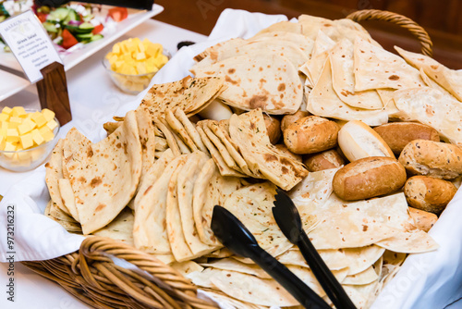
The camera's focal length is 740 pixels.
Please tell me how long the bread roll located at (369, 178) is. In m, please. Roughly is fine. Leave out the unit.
0.09
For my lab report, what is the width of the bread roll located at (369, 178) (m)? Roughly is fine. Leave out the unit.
0.05
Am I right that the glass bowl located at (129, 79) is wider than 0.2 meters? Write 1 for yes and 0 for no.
0
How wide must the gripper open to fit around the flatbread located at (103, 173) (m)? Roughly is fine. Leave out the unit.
0.10
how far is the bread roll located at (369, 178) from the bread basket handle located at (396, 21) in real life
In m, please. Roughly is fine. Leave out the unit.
0.37
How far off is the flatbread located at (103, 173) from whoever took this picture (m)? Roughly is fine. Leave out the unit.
0.91
